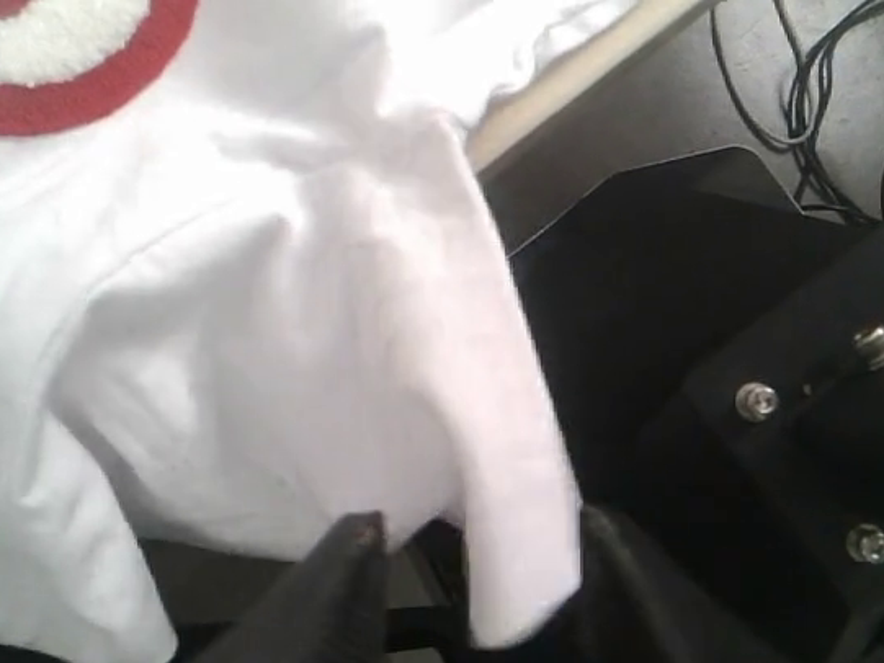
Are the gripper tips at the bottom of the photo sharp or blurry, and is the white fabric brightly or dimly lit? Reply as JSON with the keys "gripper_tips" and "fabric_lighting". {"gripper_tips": "blurry", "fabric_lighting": "bright"}
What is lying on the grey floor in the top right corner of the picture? Some thin, dark, tangled cables are lying there.
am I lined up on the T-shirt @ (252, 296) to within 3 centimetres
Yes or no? no
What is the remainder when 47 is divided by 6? 5
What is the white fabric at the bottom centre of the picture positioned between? It is between the two dark jaws of the gripper.
